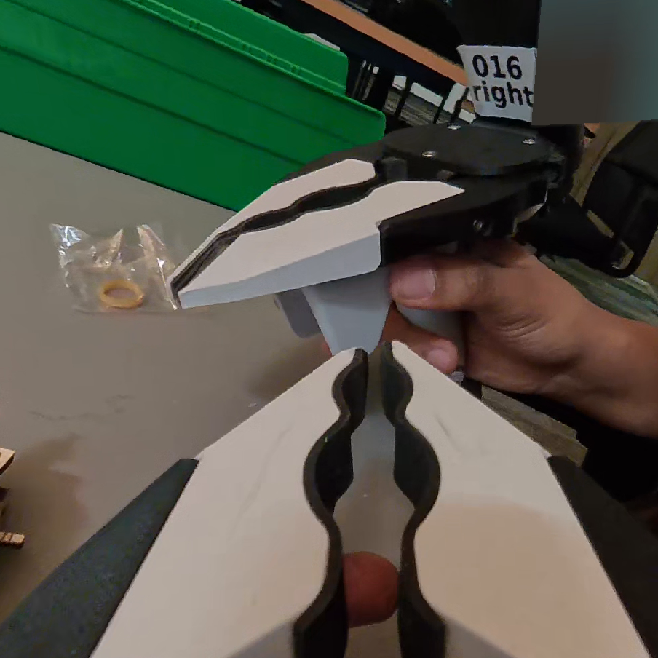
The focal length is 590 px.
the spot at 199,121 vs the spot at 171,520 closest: the spot at 171,520
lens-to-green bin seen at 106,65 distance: 15.1 inches
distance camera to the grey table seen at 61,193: 14.5 inches
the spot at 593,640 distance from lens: 2.4 inches
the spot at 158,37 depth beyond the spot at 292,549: 11.8 inches
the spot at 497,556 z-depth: 2.9 inches
